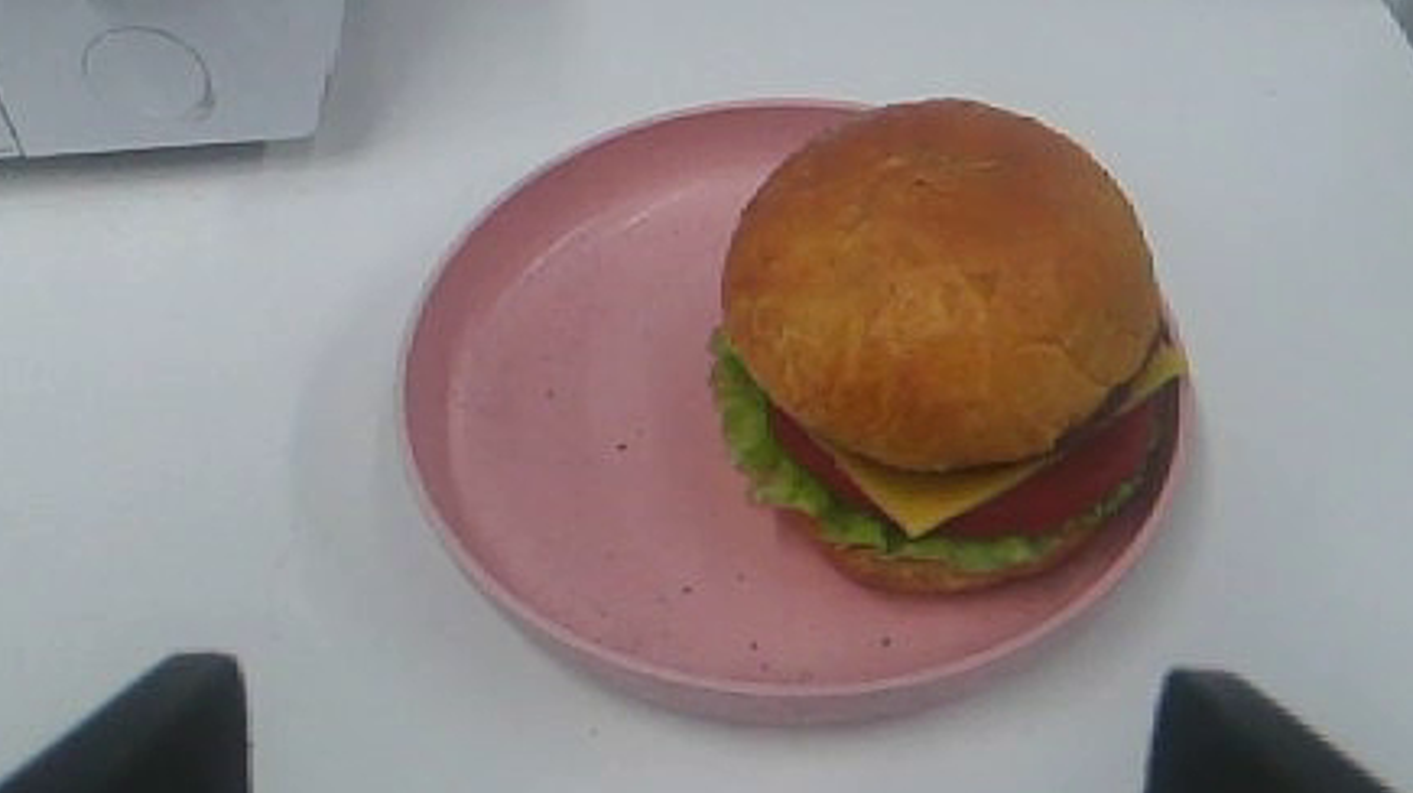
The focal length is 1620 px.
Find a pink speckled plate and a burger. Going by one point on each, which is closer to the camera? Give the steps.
Pink speckled plate: pixel (579, 485), depth: about 42.9 cm
Burger: pixel (946, 355), depth: about 33.6 cm
Depths: 33.6 < 42.9
Closer: burger
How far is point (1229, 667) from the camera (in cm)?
38.9
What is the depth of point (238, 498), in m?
0.436
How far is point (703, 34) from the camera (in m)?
0.560
